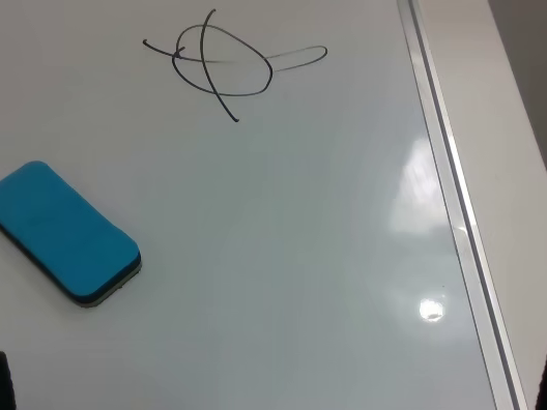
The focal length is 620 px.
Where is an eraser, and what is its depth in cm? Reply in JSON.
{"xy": [61, 231], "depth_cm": 39.6}
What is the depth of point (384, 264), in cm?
41.3
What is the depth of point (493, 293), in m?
0.40
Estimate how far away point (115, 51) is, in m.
0.51
